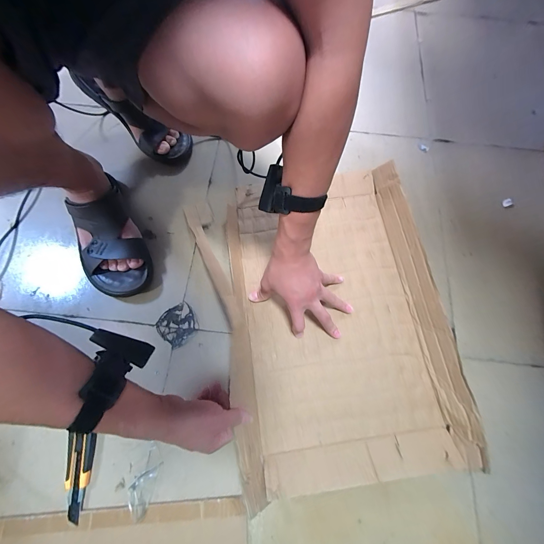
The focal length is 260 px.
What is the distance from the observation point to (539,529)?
0.390 m

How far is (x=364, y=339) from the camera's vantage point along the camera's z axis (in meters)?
0.466

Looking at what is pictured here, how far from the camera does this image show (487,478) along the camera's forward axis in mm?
400

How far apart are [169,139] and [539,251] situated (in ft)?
2.674

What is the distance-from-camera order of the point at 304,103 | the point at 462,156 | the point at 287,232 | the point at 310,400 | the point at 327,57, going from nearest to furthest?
the point at 327,57, the point at 304,103, the point at 287,232, the point at 310,400, the point at 462,156

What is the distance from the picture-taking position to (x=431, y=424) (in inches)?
16.58

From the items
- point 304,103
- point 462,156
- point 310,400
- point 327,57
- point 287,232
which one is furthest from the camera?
point 462,156

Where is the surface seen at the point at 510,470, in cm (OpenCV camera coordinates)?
(37.9, 31.5, 41.1)

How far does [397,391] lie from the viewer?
1.432 feet

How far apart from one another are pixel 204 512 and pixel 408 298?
48.4 centimetres

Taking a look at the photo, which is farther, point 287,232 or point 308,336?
point 308,336

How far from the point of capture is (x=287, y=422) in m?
0.419

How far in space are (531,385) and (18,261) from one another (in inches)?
38.44

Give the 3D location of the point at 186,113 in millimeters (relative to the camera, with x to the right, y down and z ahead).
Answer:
(-89, -164, 268)

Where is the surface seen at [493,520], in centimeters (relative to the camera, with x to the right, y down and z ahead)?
(33.4, 37.5, 39.1)

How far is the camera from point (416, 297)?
0.486m

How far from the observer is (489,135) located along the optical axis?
0.672 metres

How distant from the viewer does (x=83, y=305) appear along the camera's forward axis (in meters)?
0.474

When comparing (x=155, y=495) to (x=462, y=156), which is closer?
(x=155, y=495)

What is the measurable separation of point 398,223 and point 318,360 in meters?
0.317

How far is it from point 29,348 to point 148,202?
0.381 meters

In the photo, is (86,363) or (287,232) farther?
(287,232)

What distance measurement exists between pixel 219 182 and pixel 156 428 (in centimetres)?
47.0
